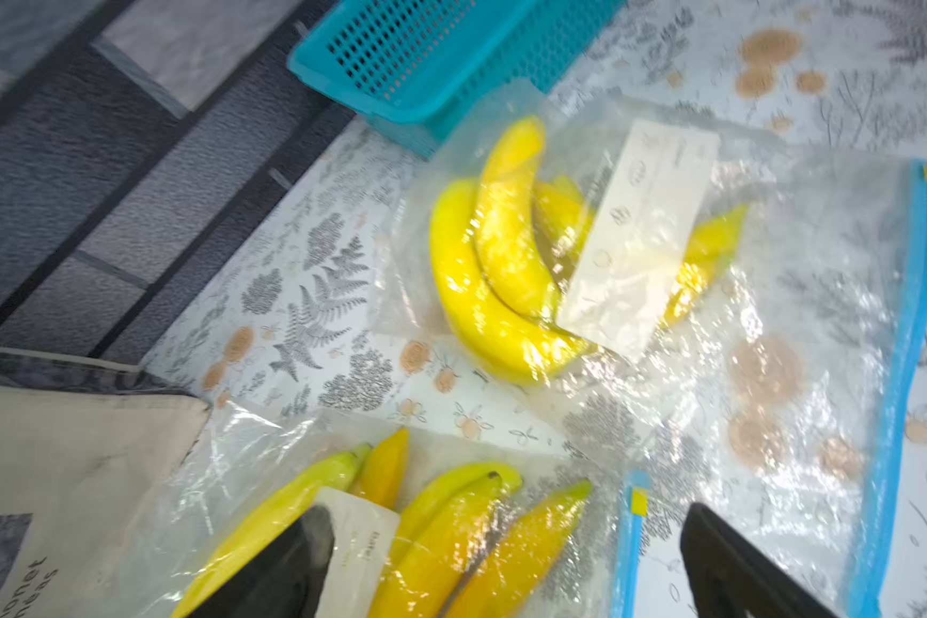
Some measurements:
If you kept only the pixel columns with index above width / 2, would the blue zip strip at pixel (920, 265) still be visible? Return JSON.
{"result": "yes"}
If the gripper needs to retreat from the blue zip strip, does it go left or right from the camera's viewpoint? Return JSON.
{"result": "left"}
